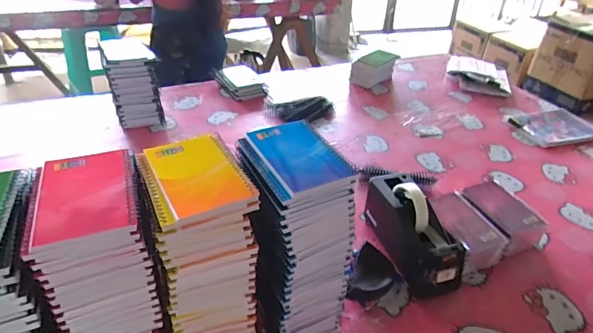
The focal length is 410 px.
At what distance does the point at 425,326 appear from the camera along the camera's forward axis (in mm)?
582

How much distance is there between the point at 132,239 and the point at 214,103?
2.556 feet

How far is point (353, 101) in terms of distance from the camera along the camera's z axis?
1189 mm

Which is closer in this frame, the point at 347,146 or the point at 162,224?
the point at 162,224

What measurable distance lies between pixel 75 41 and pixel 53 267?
2.511m

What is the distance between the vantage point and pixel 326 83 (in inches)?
50.50

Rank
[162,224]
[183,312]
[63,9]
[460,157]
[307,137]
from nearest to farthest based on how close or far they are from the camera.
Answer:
[162,224], [183,312], [307,137], [460,157], [63,9]

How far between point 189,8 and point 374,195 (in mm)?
1321

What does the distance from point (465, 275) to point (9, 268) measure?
2.006ft

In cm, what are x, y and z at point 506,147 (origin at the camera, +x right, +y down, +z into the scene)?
(52.4, -4.8, 99.3)

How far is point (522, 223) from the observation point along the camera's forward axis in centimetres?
68.4

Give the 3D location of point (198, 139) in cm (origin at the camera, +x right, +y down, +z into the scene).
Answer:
(-11.4, -3.2, 48.9)

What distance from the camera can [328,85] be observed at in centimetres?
127.1

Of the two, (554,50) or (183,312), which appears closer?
(183,312)

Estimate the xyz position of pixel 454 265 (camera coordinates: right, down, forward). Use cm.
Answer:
(23.2, 14.5, 59.0)

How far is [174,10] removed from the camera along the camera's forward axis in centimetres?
172.1

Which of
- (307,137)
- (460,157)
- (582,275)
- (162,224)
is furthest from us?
(460,157)

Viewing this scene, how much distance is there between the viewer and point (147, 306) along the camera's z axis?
0.433m

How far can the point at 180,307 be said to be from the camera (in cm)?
43.7

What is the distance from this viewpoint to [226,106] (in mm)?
1110

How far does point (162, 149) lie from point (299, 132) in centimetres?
15.9

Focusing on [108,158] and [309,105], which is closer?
[108,158]

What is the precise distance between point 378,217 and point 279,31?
6.400 feet
